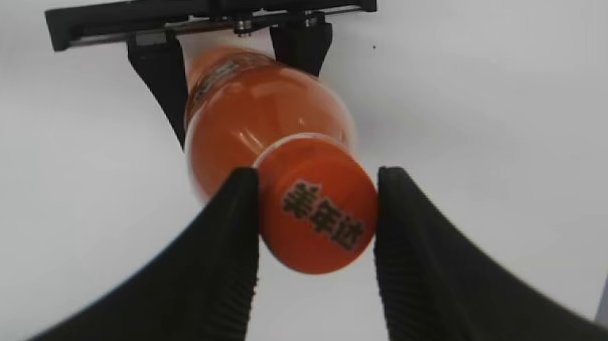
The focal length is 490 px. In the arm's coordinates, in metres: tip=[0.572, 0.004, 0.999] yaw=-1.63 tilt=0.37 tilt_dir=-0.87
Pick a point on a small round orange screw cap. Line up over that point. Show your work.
Small round orange screw cap: pixel (319, 216)
Spot straight below the gripper: (319, 205)
Error right in the image ≈ -0.002 m
Error up in the image ≈ 0.000 m
Image right, in the arm's axes = (cos(yaw), sin(yaw)) = (cos(-1.63), sin(-1.63)) = (-0.059, -0.998)
Image up, in the arm's axes = (-sin(yaw), cos(yaw)) = (0.998, -0.059)
Move = error right × image right + error up × image up = -0.002 × (-0.059, -0.998) + 0.000 × (0.998, -0.059) = (0.000, 0.002) m
Goal = tip + move = (0.572, 0.004) + (0.000, 0.002) = (0.572, 0.006) m
Length of the move = √(0.000² + 0.002²) = 0.002 m
Lined up to begin with (within 0.02 m)? 0.002 < 0.02, so yes
